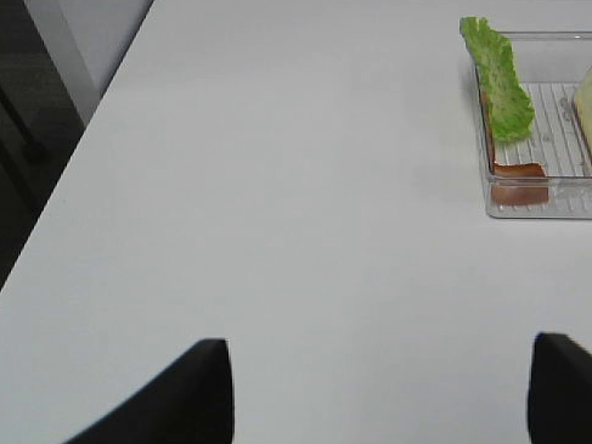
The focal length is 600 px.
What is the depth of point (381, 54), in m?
0.616
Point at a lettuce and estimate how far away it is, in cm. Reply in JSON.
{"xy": [511, 112], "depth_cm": 51.9}
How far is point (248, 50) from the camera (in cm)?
61.9
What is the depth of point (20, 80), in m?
1.791
